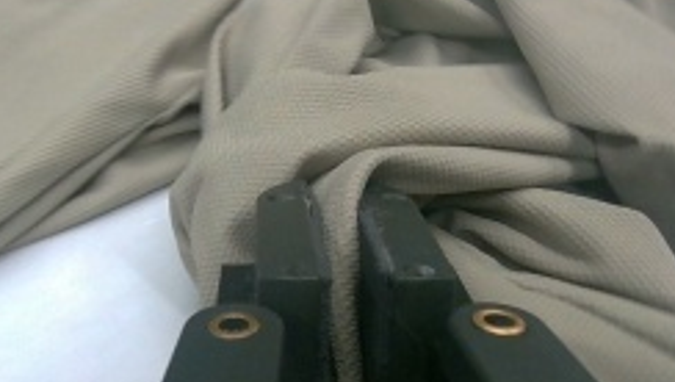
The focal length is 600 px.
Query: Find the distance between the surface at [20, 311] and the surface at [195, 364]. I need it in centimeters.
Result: 9.7 centimeters
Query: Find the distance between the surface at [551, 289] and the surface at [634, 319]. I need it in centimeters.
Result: 1.6 centimeters
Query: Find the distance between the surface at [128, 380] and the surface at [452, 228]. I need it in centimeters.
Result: 8.2 centimeters
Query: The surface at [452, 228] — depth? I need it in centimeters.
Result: 14.2 centimeters
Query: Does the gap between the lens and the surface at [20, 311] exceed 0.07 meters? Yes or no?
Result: yes
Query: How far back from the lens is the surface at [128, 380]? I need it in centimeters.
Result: 13.0 centimeters
